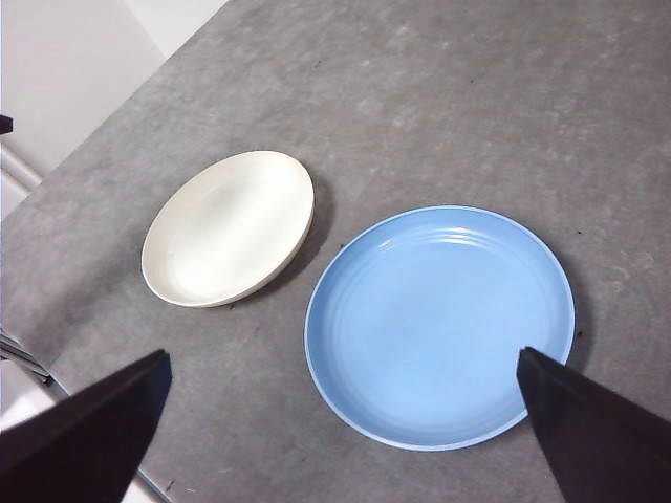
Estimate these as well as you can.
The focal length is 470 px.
Q: distance camera the point at (485, 106)
Use cm. Format: JSON
A: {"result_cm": 49.1}
Q: the point at (539, 270) further from lens than the point at (130, 233)
Format: JSON
A: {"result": false}
Q: How far away from the viewer does the point at (239, 233) sit? Use cm. Format: JSON
A: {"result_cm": 50.9}
Q: How far is it from the point at (360, 173) over to the point at (485, 106)? Use cm. Format: JSON
A: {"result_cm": 14.7}
